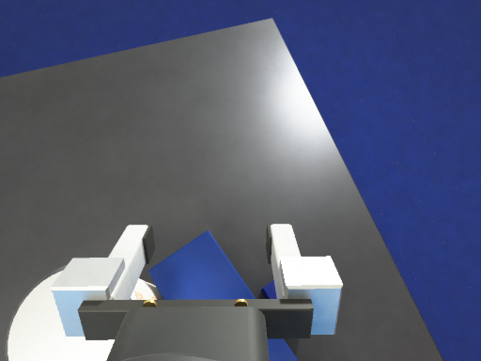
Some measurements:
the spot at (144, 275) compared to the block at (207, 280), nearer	The block at (207, 280)
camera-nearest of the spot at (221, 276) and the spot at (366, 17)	The spot at (221, 276)
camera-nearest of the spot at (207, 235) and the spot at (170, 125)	The spot at (207, 235)
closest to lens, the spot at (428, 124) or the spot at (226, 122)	The spot at (226, 122)
